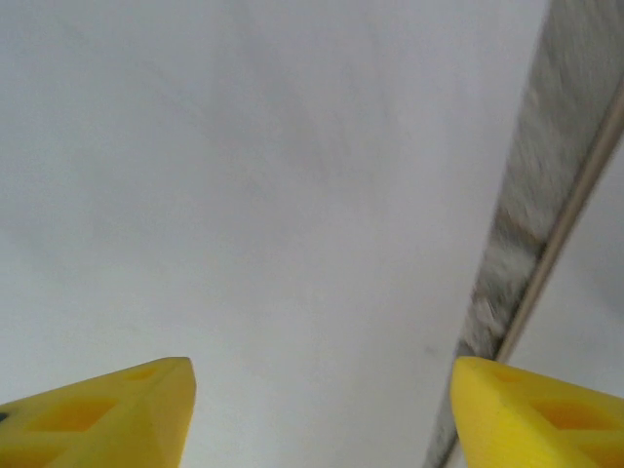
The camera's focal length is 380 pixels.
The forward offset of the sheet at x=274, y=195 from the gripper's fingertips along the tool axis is 5.6 centimetres.
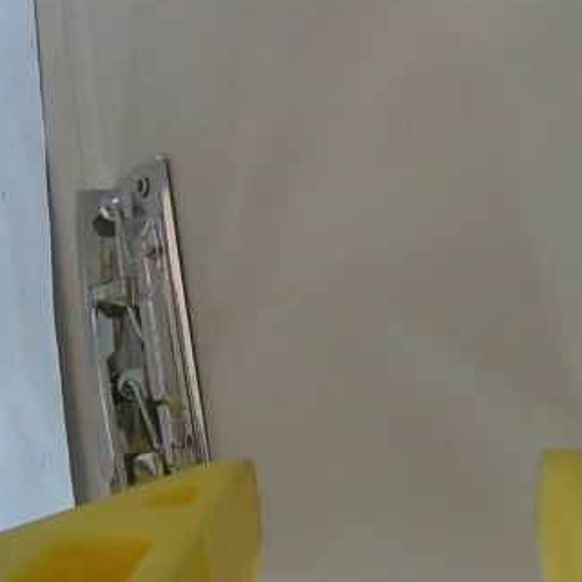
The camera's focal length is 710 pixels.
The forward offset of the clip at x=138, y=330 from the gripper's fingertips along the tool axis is 9.2 centimetres.
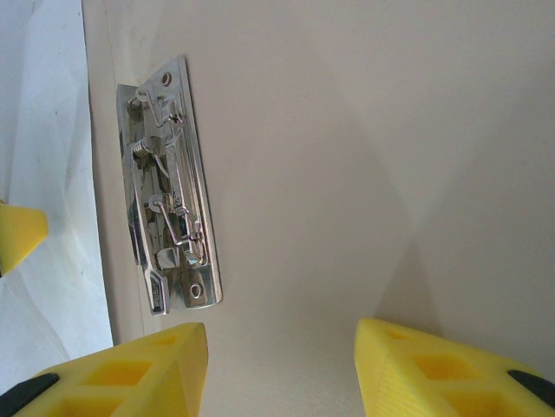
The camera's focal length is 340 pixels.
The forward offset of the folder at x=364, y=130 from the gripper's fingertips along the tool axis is 2.7 centimetres.
